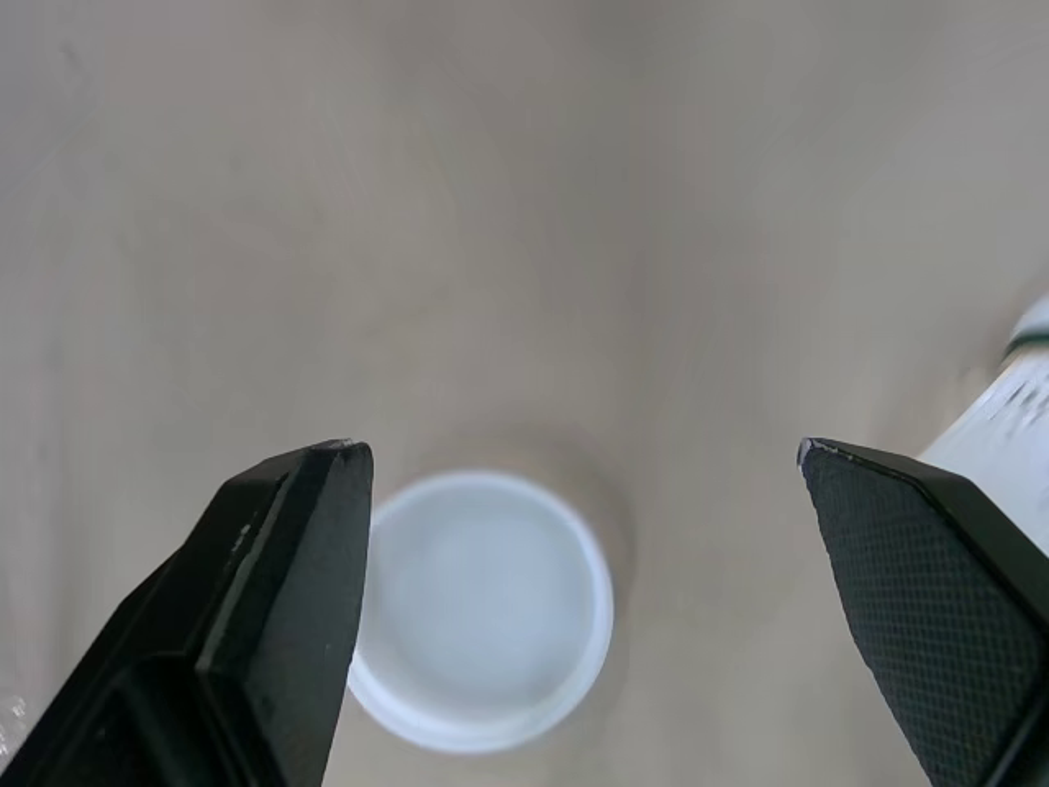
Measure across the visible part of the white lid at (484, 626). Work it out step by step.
True size ≈ 6.7 cm
Endpoints: (464, 754), (508, 475)
Apparent size = √((508 − 464)² + (754 − 475)²) = 282 px
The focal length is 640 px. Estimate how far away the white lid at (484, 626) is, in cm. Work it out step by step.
Depth = focal length × true size ÷ apparent size = 640 × 6.7 ÷ 282 = 15.2 cm
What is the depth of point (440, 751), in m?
0.151
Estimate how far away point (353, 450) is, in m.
0.091
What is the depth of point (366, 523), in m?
0.097
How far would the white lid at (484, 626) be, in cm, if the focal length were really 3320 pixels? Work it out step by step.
Depth = focal length × true size ÷ apparent size = 3320 × 6.7 ÷ 282 = 78.9 cm
